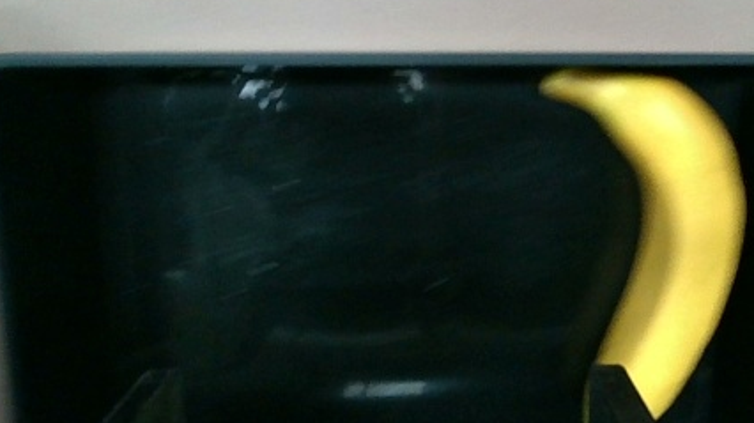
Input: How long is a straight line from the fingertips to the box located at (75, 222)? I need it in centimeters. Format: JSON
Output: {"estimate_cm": 18.6}
